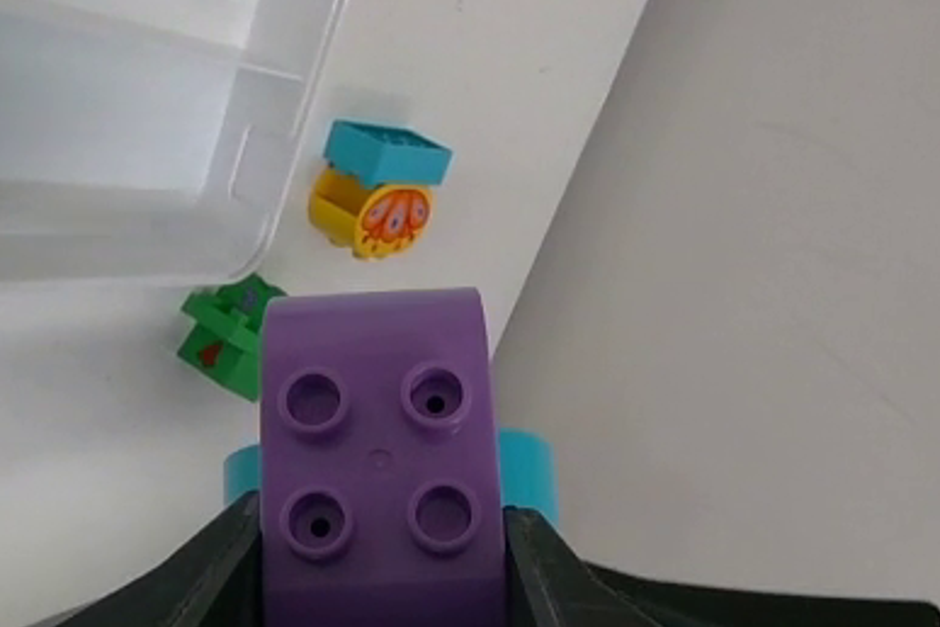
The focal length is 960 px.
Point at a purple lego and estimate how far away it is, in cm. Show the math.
Pixel: (382, 511)
Edge pixels: (260, 509), (500, 499)
Apparent span = √((500 - 260)² + (509 - 499)²) = 240 px
Real span ≈ 3.2 cm
Depth = focal length · real span / apparent span = 960 · 3.2 / 240 = 12.8 cm
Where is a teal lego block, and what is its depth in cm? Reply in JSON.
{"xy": [377, 154], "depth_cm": 44.5}
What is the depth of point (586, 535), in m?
0.82
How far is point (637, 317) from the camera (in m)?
0.77
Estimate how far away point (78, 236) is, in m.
0.36
